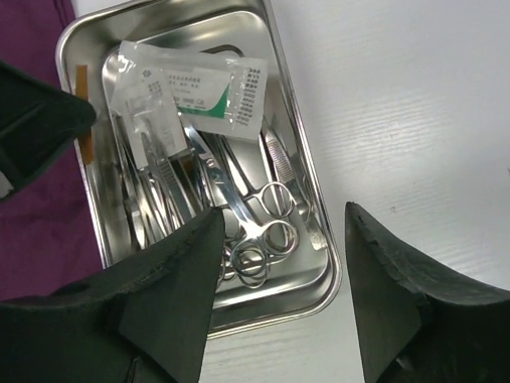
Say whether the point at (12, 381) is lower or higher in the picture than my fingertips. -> The point at (12, 381) is lower in the picture.
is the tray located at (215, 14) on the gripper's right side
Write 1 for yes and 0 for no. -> 0
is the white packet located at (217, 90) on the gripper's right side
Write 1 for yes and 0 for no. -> 0
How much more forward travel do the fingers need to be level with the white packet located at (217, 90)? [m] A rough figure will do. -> In the pointing direction, the distance still to close between the jaws and the white packet located at (217, 90) is 0.15 meters.
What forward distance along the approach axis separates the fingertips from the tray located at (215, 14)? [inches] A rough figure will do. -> Depth-wise, along the approach, the tray located at (215, 14) lies in front of the fingers by 8 inches.
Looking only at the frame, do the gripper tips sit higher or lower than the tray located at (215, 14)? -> The gripper tips are lower in the frame.
